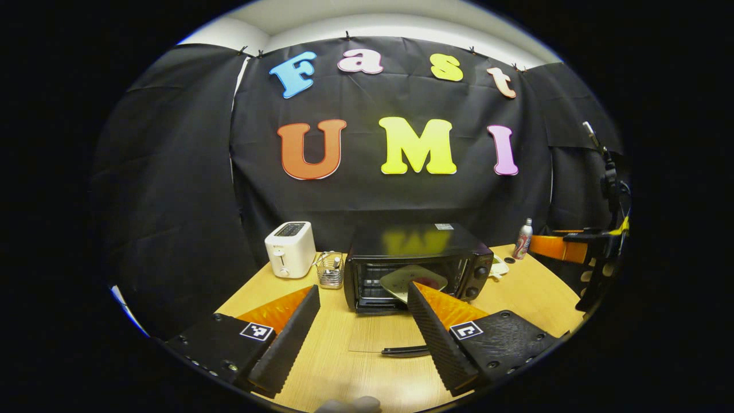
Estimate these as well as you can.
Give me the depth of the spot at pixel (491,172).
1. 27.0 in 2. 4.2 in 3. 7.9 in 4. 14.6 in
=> 1.
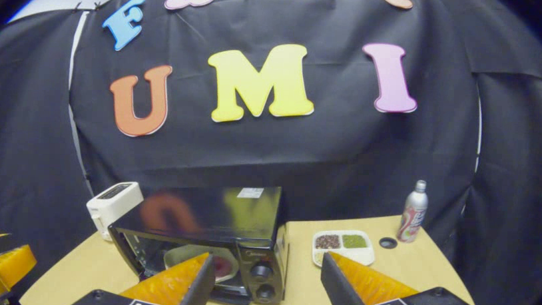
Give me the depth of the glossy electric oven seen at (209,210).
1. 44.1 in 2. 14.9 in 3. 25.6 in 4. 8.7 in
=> 2.
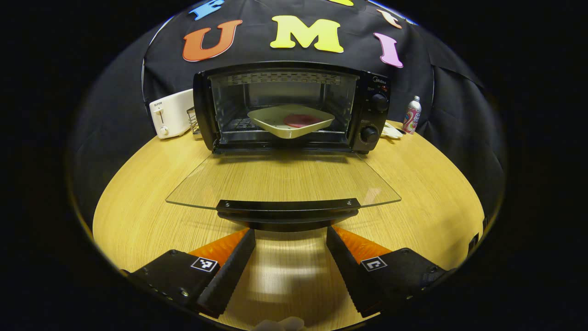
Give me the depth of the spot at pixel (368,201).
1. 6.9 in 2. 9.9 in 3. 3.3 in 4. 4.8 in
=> 1.
